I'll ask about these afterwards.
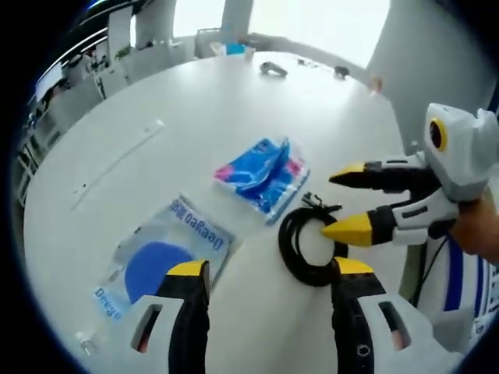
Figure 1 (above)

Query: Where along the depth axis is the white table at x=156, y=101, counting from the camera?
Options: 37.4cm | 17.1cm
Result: 37.4cm
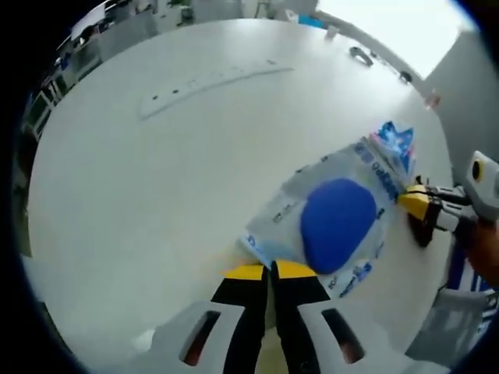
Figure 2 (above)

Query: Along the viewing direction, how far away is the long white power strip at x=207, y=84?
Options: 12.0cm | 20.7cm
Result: 20.7cm
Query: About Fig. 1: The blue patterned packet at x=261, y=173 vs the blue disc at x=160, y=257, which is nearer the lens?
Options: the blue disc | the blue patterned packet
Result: the blue disc
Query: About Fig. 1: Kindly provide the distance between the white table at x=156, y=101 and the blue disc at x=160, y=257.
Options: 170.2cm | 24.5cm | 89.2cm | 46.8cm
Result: 46.8cm
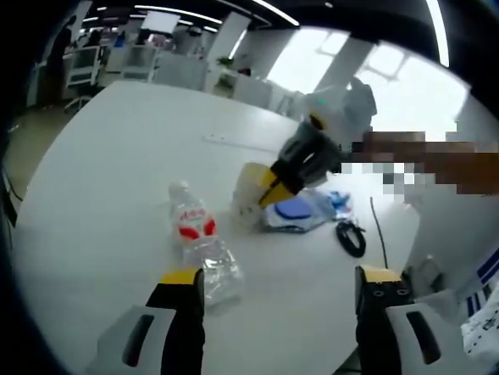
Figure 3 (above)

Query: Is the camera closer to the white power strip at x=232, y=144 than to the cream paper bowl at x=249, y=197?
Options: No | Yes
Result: No
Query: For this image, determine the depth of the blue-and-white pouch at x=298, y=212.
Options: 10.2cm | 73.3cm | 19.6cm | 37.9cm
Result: 37.9cm
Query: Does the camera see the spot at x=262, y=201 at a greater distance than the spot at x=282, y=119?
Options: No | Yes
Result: No
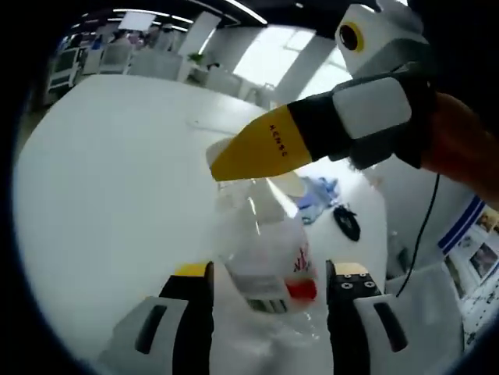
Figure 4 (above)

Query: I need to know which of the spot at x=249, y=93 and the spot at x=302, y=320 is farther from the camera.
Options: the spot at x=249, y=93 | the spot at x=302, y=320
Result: the spot at x=249, y=93
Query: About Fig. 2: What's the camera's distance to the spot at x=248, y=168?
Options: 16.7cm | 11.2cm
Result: 16.7cm
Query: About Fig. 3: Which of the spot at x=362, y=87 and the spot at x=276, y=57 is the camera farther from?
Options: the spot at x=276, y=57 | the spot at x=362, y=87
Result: the spot at x=276, y=57
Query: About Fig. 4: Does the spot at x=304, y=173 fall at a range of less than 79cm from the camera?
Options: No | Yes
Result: Yes
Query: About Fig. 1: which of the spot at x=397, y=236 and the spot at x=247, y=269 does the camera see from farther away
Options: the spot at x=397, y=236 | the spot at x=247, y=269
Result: the spot at x=247, y=269
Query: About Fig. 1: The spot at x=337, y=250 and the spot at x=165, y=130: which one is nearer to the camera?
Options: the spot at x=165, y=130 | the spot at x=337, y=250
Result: the spot at x=337, y=250
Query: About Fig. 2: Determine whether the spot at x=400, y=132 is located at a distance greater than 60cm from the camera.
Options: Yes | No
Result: No
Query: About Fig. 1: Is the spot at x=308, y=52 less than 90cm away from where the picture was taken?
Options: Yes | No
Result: No
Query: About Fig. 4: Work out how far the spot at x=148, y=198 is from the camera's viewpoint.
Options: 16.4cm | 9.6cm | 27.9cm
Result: 16.4cm
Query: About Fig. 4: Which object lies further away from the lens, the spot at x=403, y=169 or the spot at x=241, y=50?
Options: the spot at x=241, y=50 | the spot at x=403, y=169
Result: the spot at x=241, y=50
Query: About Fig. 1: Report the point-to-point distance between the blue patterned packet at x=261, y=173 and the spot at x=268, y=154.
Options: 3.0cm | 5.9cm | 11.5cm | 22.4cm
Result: 5.9cm
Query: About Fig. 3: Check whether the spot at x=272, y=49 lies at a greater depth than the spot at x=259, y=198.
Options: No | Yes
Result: Yes
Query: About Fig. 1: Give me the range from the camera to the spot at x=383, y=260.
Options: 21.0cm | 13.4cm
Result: 21.0cm
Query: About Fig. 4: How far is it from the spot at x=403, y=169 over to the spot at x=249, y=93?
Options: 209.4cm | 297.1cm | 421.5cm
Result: 297.1cm
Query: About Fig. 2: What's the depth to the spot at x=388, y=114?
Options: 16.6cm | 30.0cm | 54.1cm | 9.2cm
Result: 30.0cm
